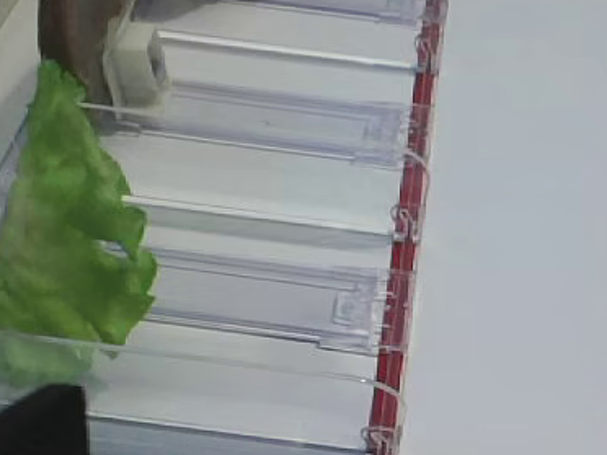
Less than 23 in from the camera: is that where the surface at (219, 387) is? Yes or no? yes
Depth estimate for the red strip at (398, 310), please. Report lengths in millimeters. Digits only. 335
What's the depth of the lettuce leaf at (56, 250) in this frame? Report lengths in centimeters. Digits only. 28.6
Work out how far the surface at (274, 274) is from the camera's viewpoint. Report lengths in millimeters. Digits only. 348
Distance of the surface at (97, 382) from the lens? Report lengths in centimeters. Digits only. 31.7
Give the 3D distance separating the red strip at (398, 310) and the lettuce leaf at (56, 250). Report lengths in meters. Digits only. 0.137
